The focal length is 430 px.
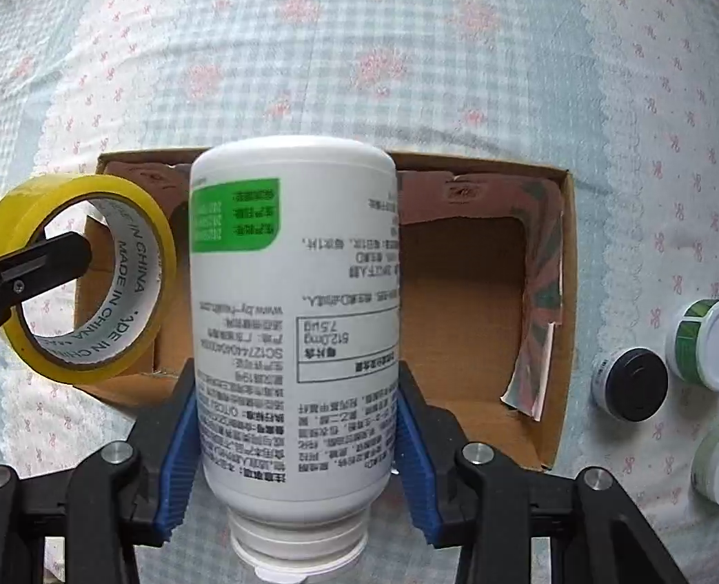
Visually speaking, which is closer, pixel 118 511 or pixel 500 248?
pixel 118 511

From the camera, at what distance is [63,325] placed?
0.361 meters

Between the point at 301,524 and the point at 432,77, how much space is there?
338 millimetres

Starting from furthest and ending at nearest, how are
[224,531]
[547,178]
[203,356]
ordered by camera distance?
[224,531] > [547,178] > [203,356]

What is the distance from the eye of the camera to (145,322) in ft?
0.629

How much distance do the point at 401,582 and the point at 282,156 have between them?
0.358m

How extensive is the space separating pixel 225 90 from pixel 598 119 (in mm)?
338

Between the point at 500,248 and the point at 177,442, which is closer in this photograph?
the point at 177,442

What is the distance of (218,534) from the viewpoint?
32.3 cm

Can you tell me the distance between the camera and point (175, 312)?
34.0cm

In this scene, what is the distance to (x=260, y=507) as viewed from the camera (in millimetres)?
81

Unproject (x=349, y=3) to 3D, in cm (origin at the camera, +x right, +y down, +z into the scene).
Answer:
(0.0, -27.1, 33.4)

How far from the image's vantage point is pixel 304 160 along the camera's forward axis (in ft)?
0.239

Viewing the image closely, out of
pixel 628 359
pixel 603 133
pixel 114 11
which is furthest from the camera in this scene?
pixel 114 11

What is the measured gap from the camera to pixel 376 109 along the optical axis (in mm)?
326

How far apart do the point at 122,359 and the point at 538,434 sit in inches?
8.94

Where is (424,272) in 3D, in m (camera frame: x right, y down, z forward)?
(0.048, -0.014, 0.313)

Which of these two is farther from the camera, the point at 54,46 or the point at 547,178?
the point at 54,46

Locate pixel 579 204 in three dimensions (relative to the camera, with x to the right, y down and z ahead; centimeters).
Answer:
(17.8, -6.6, 30.1)

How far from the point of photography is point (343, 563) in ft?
0.303

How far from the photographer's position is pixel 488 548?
57mm
